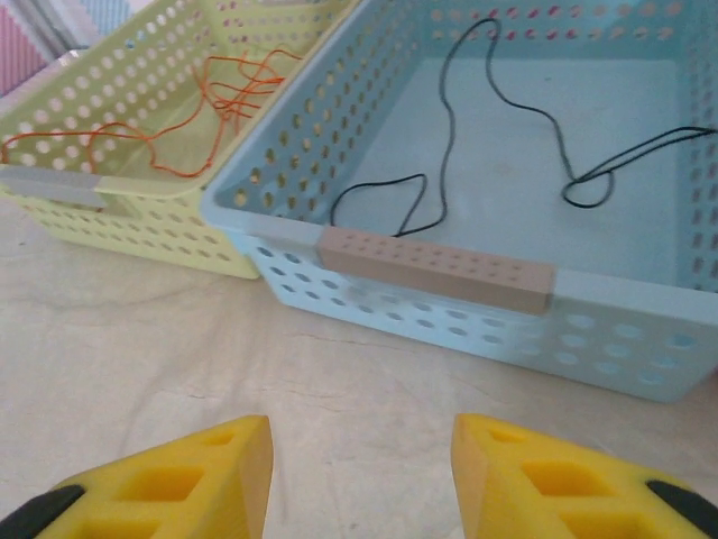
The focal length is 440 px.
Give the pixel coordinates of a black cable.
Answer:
[452,127]

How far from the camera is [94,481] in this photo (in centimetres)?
6.5

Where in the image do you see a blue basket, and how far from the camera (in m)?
[628, 337], 0.145 m

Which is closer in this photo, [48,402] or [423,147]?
[48,402]

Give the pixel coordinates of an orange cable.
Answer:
[230,96]

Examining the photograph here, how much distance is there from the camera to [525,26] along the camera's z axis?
0.33 m

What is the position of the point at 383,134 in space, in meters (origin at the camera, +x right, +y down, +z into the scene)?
(0.022, -0.102, 0.328)

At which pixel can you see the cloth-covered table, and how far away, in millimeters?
[168,337], 256 millimeters

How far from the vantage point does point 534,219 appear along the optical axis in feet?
0.82

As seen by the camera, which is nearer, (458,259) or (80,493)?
(80,493)

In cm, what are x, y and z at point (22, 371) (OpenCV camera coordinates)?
(-19.9, 6.0, 26.3)

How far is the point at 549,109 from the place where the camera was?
1.010ft

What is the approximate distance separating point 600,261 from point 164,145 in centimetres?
35.3

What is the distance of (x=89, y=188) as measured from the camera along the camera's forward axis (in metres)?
0.22

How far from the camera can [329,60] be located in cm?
25.8

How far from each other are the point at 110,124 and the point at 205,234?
0.678 ft

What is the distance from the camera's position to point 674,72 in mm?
304

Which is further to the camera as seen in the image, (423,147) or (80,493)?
(423,147)

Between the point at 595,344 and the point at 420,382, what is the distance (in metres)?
0.08

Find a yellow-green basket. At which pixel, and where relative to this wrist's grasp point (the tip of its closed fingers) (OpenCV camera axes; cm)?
[146,230], offset (-12.4, -5.9, 16.6)

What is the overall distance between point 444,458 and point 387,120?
24.7 cm

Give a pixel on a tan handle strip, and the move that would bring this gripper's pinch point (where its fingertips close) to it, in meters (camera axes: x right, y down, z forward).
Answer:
(438, 270), offset (0.026, -0.035, 0.049)

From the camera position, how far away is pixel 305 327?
240mm
